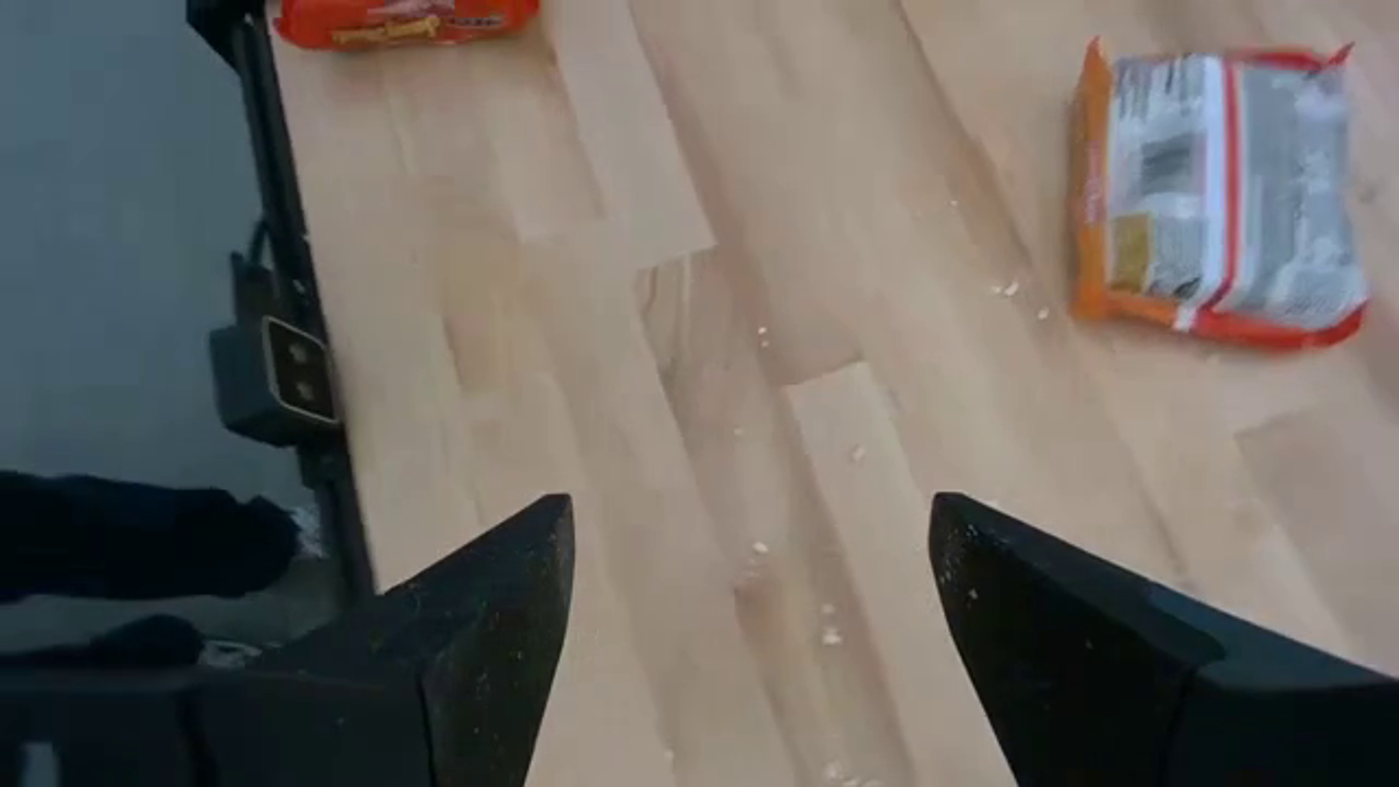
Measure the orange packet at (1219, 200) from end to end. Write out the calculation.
True size ≈ 13.0 cm
Edge pixels: (1215, 337), (1225, 53)
Apparent size = √((1225 - 1215)² + (337 - 53)²) = 284 px
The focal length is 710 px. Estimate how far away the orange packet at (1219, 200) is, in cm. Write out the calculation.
Depth = focal length × true size / apparent size = 710 × 13.0 / 284 = 32.5 cm
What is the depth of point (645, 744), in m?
0.29
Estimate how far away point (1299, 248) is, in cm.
29.5
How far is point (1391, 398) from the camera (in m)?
0.31
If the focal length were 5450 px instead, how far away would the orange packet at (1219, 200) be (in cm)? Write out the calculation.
Depth = focal length × true size / apparent size = 5450 × 13.0 / 284 = 249.5 cm
